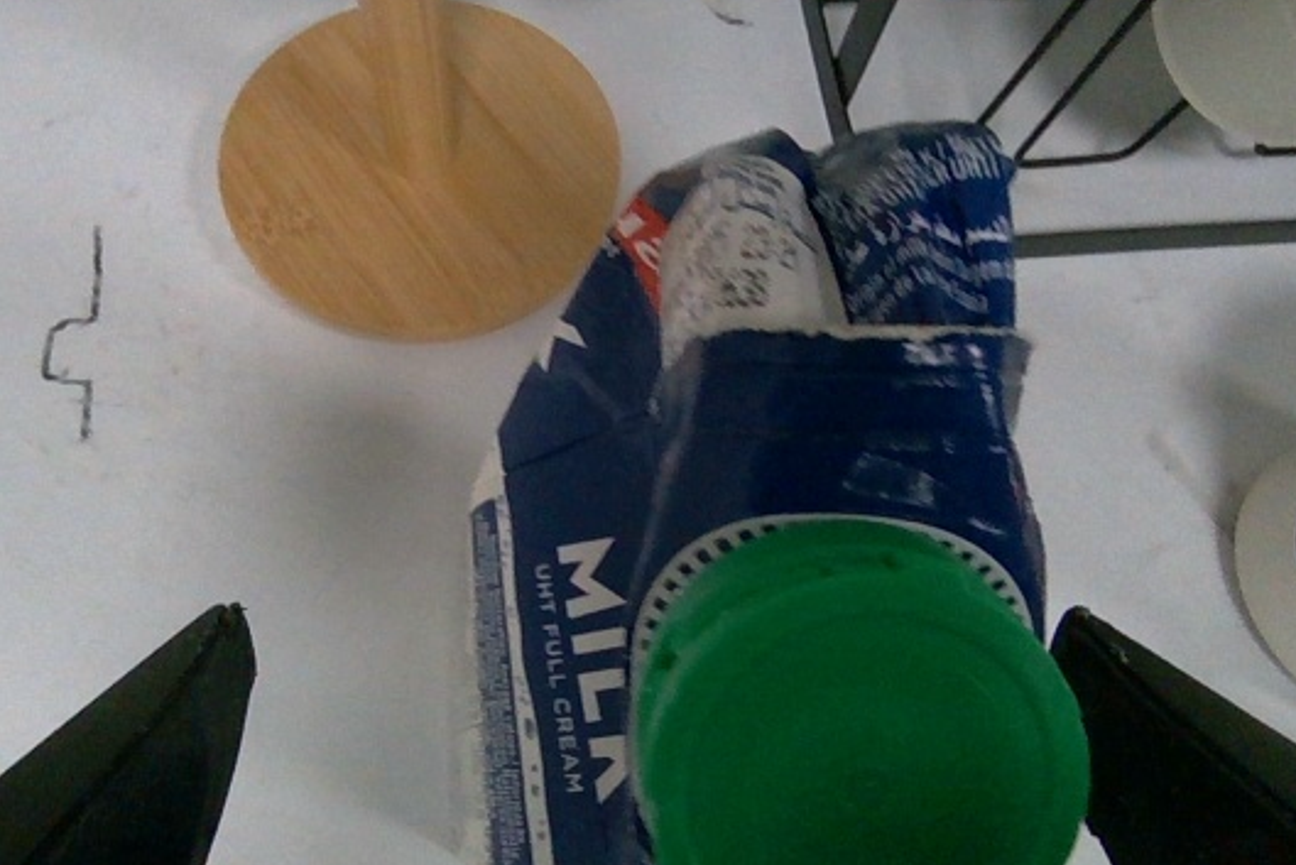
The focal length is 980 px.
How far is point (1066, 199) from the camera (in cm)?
31.8
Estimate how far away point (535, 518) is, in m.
0.163
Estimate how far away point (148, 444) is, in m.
0.283
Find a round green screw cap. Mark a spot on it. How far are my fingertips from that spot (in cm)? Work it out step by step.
Where the fingertips would meet: at (630, 615), depth ≈ 10.2 cm
Round green screw cap: at (863, 748), depth ≈ 6.5 cm
Forward = object depth − fingertip depth = 6.5 − 10.2 = -3.7 cm
Right of the fingertips ≈ 1.2 cm
Down from the fingertips ≈ 0.1 cm
Distance = √(forward² + right² + down²) = √((-3.7)² + 1.2² + 0.1²) = 3.9 cm
